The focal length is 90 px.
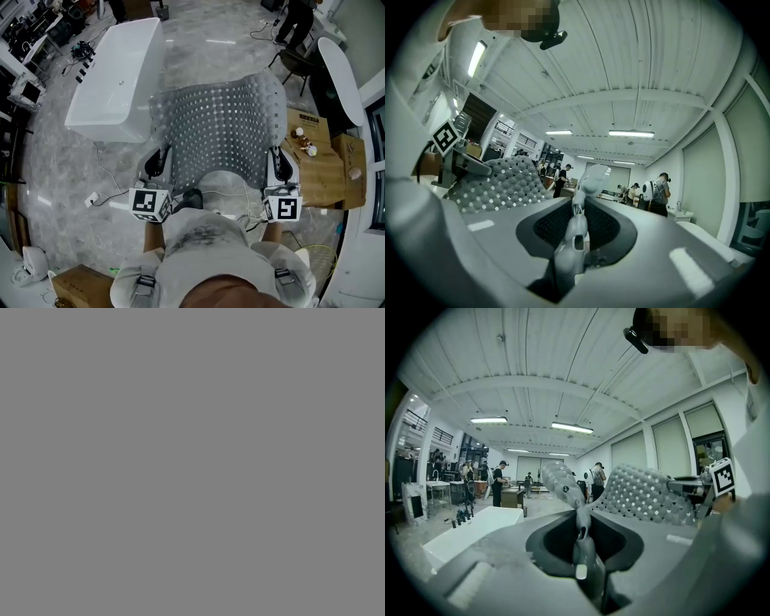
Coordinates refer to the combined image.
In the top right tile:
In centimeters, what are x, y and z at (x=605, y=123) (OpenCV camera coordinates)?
(78.6, -83.9, 253.2)

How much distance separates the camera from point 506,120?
3788mm

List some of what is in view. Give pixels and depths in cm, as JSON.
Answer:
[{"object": "mat", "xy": [498, 180], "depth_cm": 22.2}]

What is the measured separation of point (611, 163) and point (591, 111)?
128.67 inches

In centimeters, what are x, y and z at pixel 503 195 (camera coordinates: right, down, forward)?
(-23.1, 13.3, 21.9)

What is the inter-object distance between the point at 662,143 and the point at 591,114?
247.8 cm

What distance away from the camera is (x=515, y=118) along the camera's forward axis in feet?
9.91

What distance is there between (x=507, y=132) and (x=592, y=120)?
4.35 meters

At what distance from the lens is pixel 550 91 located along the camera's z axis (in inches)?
71.87

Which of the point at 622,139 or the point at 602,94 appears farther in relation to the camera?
the point at 622,139

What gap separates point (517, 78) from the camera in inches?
57.98

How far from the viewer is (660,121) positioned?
1726 mm

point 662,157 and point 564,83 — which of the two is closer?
point 564,83

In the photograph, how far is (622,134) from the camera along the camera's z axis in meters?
2.23

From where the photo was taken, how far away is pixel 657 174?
3.14 m

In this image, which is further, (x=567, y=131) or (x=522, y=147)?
(x=522, y=147)

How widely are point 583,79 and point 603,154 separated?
3.68 meters

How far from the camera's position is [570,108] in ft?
7.47
